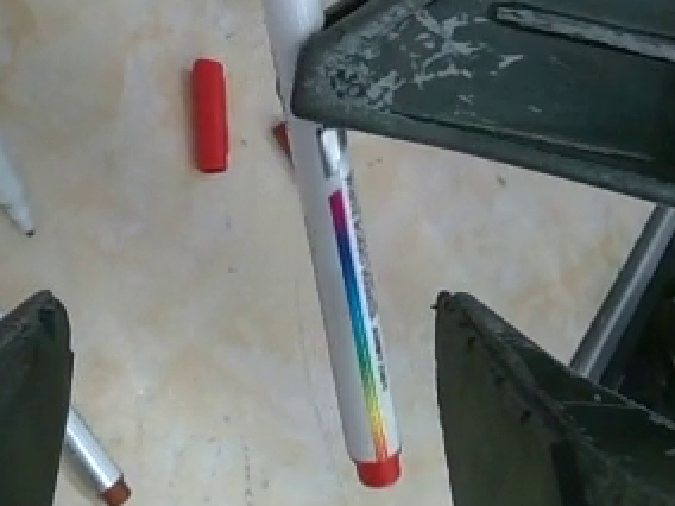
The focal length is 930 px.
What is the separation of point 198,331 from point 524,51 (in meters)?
0.21

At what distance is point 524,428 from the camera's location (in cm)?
10.2

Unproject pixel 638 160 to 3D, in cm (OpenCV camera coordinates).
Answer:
(5.1, -1.6, 16.3)

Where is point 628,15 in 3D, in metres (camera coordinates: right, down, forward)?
(0.047, -0.039, 0.154)

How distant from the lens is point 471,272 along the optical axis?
1.391 feet

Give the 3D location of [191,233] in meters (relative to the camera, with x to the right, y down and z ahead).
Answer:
(-0.054, -0.007, 0.337)

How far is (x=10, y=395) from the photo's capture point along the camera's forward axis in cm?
11.0

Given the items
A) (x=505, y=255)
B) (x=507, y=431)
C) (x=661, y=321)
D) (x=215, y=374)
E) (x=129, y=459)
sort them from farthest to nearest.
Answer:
1. (x=661, y=321)
2. (x=505, y=255)
3. (x=215, y=374)
4. (x=129, y=459)
5. (x=507, y=431)

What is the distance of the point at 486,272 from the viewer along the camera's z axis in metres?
0.43

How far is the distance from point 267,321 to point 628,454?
0.27 m

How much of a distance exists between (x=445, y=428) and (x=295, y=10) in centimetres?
6.9

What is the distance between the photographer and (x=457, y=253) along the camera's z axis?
42.1 centimetres

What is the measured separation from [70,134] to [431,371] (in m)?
0.18

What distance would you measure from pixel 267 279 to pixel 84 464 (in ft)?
0.33

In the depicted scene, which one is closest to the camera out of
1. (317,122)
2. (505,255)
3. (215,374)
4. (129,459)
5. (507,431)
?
(507,431)

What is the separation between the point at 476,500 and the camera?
124 millimetres

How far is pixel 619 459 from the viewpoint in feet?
0.28

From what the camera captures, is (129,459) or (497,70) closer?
(497,70)

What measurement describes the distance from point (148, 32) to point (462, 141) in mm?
214

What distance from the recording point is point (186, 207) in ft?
1.11

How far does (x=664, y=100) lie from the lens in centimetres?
16.1

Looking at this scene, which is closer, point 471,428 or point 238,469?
point 471,428
